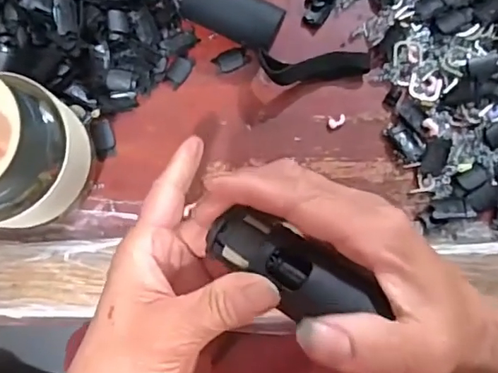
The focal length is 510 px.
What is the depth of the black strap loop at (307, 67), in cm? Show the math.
Edge pixels: (260, 67), (371, 66)
True size ≈ 6.9 cm
Apparent size = √((371 - 260)² + (67 - 66)²) = 111 px
Depth = focal length · true size / apparent size = 510 · 6.9 / 111 = 31.7 cm
